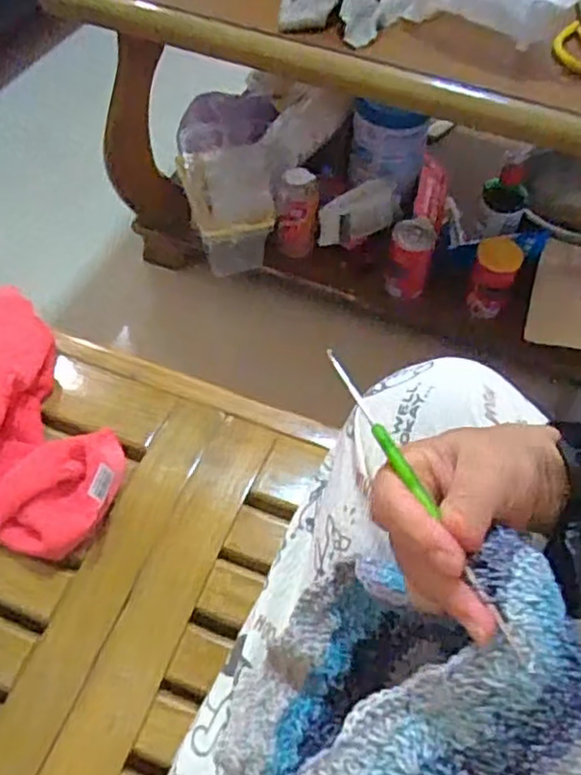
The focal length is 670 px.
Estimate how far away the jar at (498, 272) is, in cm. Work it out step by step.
Edges: (504, 235), (483, 319)
Physical size ≈ 12.8 cm
Apparent size = sqrt((504 - 483)^2 + (319 - 235)^2) = 87 px
Depth = focal length * physical size / apparent size = 670 * 12.8 / 87 = 98.6 cm
